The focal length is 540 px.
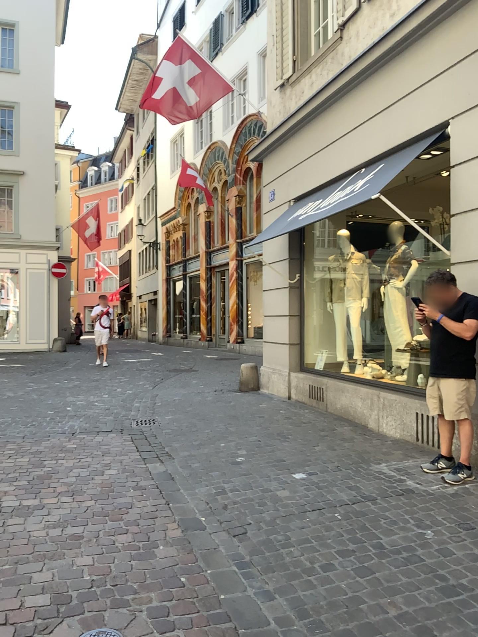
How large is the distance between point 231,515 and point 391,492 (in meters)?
1.13

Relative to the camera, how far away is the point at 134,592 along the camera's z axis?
247cm

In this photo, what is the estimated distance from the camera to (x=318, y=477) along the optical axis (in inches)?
160

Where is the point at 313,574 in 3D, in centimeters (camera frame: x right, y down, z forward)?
(36, 127, 264)

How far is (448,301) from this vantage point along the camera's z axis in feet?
13.0

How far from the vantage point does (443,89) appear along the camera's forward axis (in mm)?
4543

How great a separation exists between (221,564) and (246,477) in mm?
1361

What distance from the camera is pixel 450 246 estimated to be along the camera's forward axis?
4426mm

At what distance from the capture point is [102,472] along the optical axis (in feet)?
13.9

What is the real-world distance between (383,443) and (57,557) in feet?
10.4

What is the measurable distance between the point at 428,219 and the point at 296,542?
9.52 feet

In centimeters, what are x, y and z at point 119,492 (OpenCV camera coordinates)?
(-85, 125, 379)

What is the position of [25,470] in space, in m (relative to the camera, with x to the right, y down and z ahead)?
(-1.73, 1.23, 4.30)

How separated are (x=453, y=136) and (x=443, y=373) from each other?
198 centimetres

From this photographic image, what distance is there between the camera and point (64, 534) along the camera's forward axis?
121 inches

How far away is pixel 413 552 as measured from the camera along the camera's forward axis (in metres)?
2.83

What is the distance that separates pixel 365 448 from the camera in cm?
482
